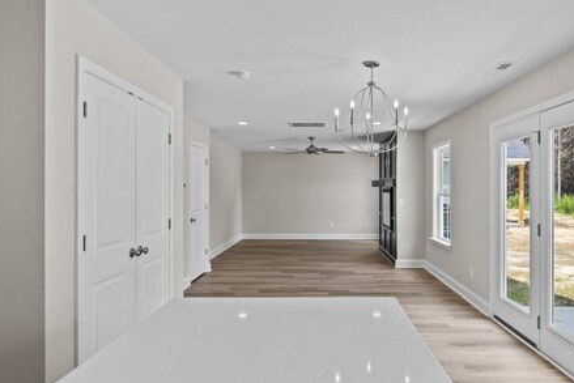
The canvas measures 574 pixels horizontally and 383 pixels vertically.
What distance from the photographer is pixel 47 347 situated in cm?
210

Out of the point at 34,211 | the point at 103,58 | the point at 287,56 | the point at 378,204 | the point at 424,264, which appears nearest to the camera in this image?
the point at 34,211

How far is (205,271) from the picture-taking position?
6.77 metres

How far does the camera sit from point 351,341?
121cm

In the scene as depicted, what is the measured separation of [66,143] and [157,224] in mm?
1188

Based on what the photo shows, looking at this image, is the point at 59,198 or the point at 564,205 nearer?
the point at 59,198

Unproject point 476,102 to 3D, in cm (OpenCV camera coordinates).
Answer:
(210, -98, 455)

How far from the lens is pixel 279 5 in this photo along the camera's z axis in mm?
2347

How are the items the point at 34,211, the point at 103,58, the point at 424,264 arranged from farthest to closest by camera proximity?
the point at 424,264 > the point at 103,58 > the point at 34,211

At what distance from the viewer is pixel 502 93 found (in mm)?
3877

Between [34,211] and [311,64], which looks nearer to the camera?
[34,211]

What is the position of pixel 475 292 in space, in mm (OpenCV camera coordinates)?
(2110, 1128, 4597)

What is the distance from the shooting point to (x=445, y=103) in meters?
4.72

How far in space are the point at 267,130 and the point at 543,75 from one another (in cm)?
445

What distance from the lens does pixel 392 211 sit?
7303mm

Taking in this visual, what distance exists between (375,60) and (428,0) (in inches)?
40.0

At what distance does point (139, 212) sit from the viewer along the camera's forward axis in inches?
119

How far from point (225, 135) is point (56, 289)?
580 cm

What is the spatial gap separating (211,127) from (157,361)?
600cm

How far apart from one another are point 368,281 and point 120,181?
4.08 meters

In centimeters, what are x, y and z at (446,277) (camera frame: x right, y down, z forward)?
(218, 118, 563)

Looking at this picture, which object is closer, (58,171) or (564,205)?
(58,171)

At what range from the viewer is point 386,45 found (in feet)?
9.47
